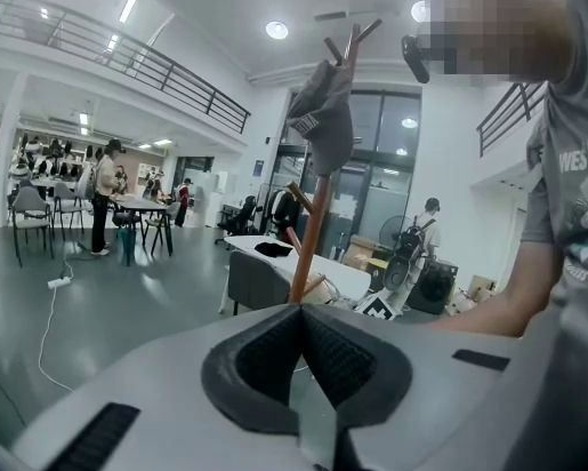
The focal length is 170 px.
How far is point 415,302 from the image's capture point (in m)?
2.30

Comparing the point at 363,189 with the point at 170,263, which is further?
the point at 363,189

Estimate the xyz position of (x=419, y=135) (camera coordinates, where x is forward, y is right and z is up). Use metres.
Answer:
(2.634, 2.513, 1.964)

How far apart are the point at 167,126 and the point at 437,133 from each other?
5.77m

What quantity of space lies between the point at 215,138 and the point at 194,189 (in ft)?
6.29

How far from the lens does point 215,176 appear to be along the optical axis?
4423 millimetres

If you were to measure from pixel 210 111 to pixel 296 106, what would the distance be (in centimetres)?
457.6

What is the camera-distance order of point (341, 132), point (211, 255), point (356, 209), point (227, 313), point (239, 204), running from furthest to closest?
1. point (239, 204)
2. point (356, 209)
3. point (211, 255)
4. point (227, 313)
5. point (341, 132)

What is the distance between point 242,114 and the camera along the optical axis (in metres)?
4.10

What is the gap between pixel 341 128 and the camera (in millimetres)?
261

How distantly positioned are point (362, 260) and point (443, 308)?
151.0 centimetres

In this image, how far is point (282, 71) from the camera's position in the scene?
328.3cm

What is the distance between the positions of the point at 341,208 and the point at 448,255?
234.6 centimetres

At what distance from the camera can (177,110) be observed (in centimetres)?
256.8

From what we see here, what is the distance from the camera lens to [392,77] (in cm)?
258.4

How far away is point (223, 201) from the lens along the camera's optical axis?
14.372ft

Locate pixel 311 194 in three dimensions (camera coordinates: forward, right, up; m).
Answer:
(3.902, 0.395, 0.939)

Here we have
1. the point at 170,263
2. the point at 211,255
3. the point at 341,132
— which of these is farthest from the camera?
the point at 211,255

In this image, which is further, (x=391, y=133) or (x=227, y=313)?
(x=391, y=133)

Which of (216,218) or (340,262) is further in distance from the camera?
(216,218)

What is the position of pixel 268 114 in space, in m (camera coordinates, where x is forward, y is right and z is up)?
(4.003, -0.704, 3.238)

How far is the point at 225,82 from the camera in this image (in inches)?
129.62

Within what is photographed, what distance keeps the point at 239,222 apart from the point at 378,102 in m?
4.10
